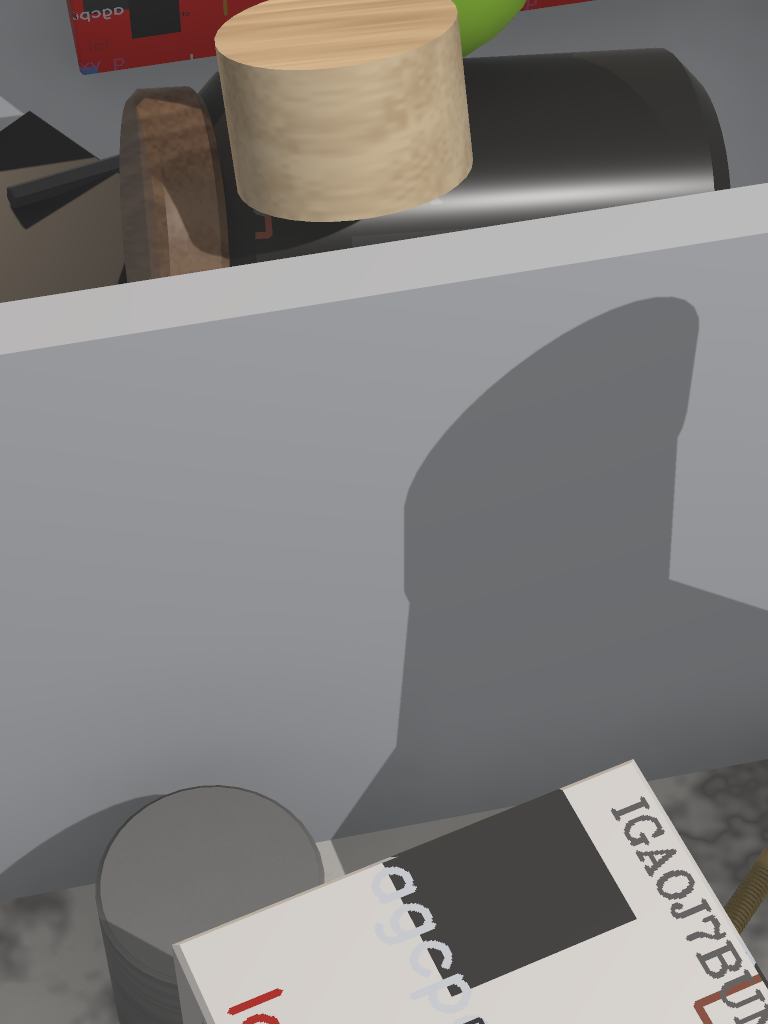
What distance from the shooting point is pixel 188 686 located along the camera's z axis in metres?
0.487

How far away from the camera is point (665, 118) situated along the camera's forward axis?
559 millimetres

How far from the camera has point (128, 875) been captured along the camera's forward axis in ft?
1.595

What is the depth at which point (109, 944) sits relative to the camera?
18.97 inches

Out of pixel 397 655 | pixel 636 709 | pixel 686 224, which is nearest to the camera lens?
pixel 686 224

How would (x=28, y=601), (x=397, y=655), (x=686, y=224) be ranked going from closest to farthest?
(x=686, y=224), (x=28, y=601), (x=397, y=655)

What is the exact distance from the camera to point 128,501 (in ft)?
1.439

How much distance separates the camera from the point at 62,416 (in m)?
0.417

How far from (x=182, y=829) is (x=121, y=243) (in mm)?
179

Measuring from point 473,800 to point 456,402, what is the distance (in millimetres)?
134

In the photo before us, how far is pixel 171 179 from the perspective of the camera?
0.537m

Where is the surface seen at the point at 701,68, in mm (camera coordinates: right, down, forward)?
(85, -118, 682)

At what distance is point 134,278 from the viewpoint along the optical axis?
1.906ft

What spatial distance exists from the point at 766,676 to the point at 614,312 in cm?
12.9

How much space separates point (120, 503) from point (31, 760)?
0.079 m

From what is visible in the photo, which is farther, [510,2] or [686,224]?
[510,2]

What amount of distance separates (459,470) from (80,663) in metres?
0.081

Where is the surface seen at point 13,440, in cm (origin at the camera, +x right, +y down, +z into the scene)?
(-6.1, -1.2, 41.9)

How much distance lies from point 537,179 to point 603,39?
15.2cm

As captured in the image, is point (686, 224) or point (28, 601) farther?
point (28, 601)

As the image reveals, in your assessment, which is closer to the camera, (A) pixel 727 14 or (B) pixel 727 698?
(B) pixel 727 698

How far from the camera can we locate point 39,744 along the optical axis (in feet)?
1.614

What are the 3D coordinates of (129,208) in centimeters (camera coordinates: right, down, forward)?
(-5.8, -6.9, 57.8)
